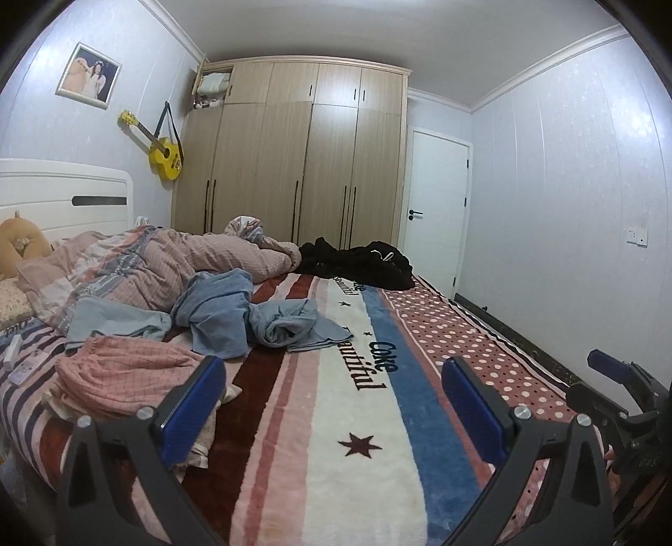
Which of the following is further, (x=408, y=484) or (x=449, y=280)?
(x=449, y=280)

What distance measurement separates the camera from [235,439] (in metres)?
0.279

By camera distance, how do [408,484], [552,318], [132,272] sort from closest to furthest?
[408,484]
[132,272]
[552,318]

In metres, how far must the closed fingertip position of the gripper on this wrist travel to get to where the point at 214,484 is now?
0.249

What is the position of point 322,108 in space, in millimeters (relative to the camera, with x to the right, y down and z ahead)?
(-107, -1570, 1925)

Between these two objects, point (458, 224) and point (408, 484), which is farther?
point (458, 224)

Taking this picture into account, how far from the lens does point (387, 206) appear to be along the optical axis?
218.5 centimetres

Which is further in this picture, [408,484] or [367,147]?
[367,147]

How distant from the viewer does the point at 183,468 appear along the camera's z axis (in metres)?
0.211

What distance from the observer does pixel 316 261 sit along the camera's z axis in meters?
1.325

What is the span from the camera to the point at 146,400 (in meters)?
0.216

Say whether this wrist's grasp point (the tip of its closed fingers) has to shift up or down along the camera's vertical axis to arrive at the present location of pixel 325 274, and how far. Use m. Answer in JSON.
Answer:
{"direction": "up", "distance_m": 0.077}

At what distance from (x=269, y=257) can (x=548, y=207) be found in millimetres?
2056

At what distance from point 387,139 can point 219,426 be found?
2.375m

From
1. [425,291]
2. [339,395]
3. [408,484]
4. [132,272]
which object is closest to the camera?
[408,484]

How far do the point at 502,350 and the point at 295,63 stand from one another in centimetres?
272.1

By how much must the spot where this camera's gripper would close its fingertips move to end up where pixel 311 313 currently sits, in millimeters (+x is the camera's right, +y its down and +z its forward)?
(-57, 43, 511)

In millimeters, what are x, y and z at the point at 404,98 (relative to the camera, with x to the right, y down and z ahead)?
(661, -1750, 1923)

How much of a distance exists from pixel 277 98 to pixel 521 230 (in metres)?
2.491

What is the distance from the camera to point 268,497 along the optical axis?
20.3 centimetres

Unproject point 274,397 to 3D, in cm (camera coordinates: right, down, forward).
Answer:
(-9.7, 18.7, 38.1)

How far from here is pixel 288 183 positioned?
208.7 cm

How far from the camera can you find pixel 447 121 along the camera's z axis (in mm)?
2482

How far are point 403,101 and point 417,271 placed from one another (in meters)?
1.904

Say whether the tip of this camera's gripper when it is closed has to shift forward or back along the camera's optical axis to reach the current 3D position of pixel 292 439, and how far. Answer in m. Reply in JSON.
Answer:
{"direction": "forward", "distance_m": 0.168}

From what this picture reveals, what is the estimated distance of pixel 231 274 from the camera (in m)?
0.558

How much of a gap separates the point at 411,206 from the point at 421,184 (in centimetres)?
29.2
